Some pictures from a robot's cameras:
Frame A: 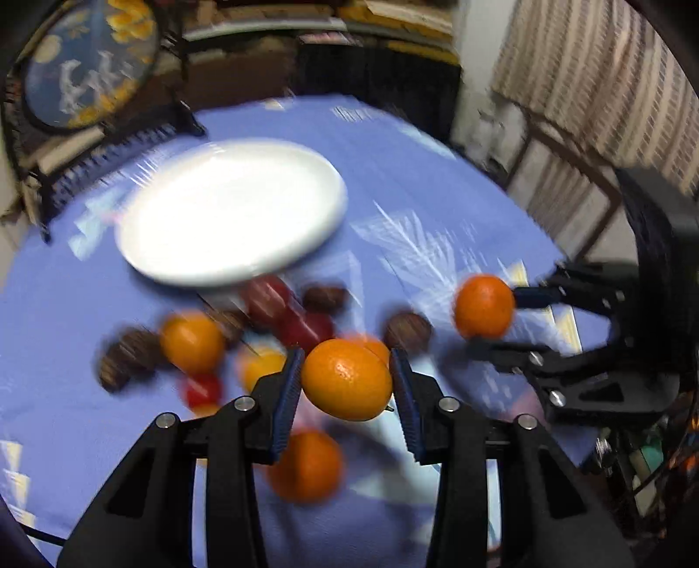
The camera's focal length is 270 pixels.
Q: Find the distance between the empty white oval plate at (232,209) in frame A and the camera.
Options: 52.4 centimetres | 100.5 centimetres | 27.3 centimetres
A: 27.3 centimetres
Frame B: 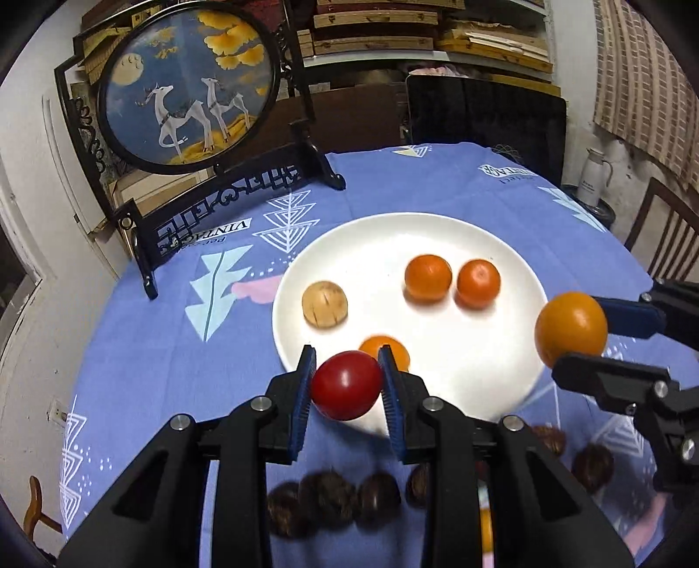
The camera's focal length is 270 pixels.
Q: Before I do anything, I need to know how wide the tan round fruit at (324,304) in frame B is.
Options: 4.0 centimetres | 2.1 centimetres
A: 4.0 centimetres
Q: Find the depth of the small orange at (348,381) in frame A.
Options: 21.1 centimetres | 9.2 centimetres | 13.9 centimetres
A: 9.2 centimetres
